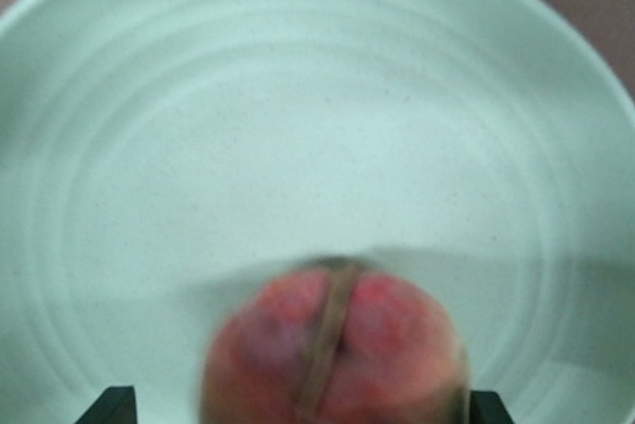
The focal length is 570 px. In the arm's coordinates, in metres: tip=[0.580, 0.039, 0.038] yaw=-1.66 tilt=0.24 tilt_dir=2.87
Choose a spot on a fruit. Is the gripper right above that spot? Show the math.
Fruit: at (332, 417)
Where the gripper would land: (307, 402)
Gap right in the picture ≈ 0.009 m
Gap up in the picture ≈ 0.014 m (measured parallel to the ground, though from here the point appears below the landing spot)
Picture right, in the arm's axes = (cos(yaw), sin(yaw)) = (cos(-1.66), sin(-1.66)) = (-0.089, -0.996)
Picture up, in the arm's axes = (-sin(yaw), cos(yaw)) = (0.996, -0.089)
Move = gap right · picture right + gap up · picture up = 0.009 · (-0.089, -0.996) + 0.014 · (0.996, -0.089) = (0.013, -0.010) m
Target = tip + move = (0.580, 0.039) + (0.013, -0.010) = (0.593, 0.029) m
Length of the move = √(0.013² + (-0.010)²) = 0.016 m
Lined up (within 0.02 m)? 0.016 < 0.02, so yes
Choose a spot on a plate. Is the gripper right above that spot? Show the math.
Plate: at (229, 101)
Where the gripper would land: (307, 402)
Gap right in the picture ≈ -0.023 m
Gap up in the picture ≈ 0.081 m
Picture right, in the arm's axes = (cos(yaw), sin(yaw)) = (cos(-1.66), sin(-1.66)) = (-0.089, -0.996)
Picture up, in the arm's axes = (-sin(yaw), cos(yaw)) = (0.996, -0.089)
Move = gap right · picture right + gap up · picture up = -0.023 · (-0.089, -0.996) + 0.081 · (0.996, -0.089) = (0.083, 0.016) m
Target = tip + move = (0.580, 0.039) + (0.083, 0.016) = (0.663, 0.055) m
Length of the move = √(0.083² + 0.016²) = 0.085 m
Lined up (within 0.02 m)? 0.085 ≥ 0.02, so no
